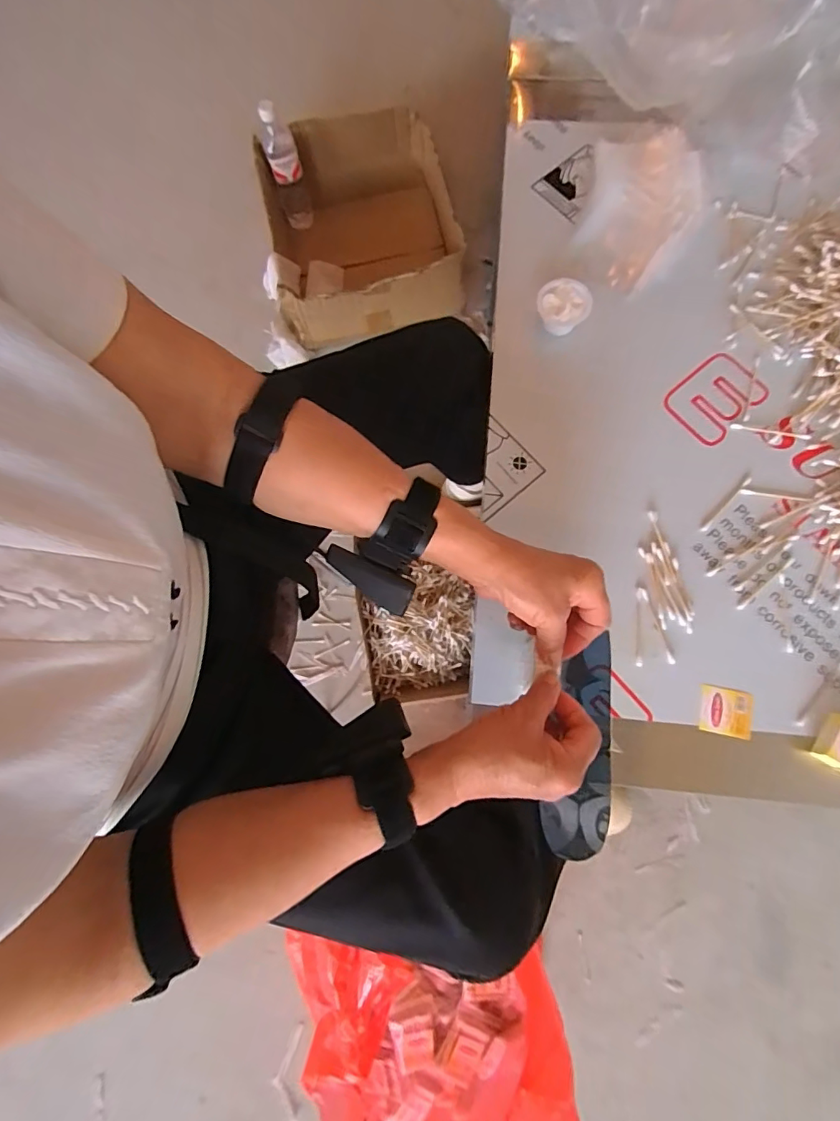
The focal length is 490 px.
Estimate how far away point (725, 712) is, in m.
0.433
